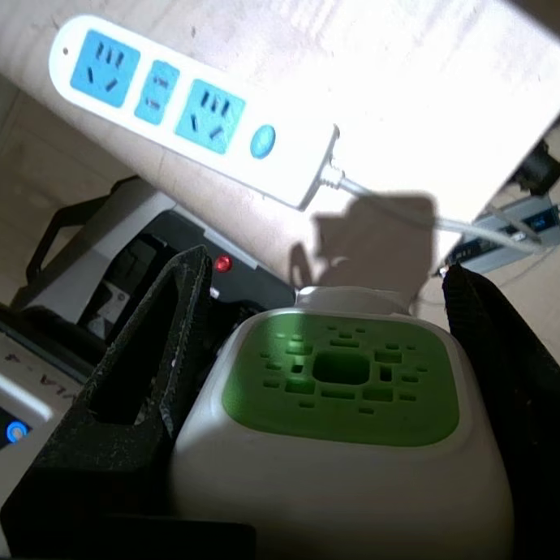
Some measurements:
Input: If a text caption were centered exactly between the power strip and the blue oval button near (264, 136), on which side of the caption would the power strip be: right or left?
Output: left
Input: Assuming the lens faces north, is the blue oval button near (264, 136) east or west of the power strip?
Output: east
